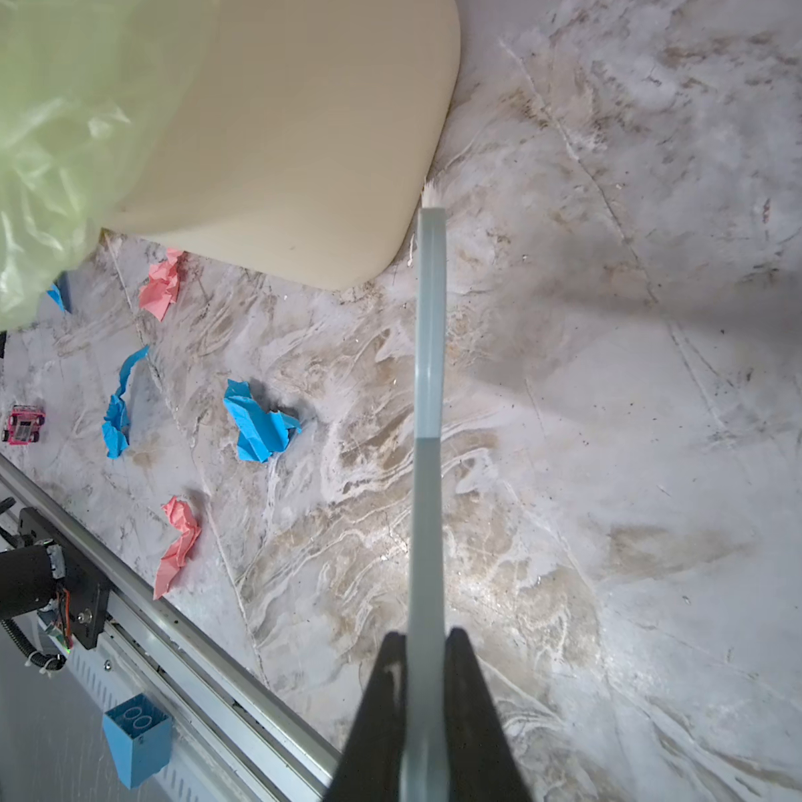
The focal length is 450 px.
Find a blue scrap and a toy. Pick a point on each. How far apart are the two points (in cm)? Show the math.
Blue scrap: pixel (268, 430), depth ≈ 32.6 cm
Toy: pixel (27, 419), depth ≈ 52.7 cm
Offset across the image ≈ 35.1 cm
Depth offset = 52.7 − 32.6 = 20.1 cm
Total distance = √(offset across the image² + depth offset²) = √(35.1² + 20.1²) = 40.4 cm
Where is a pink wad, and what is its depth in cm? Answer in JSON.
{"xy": [178, 513], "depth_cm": 36.7}
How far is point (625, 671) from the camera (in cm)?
21.2
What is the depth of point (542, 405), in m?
0.24
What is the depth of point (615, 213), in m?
0.22
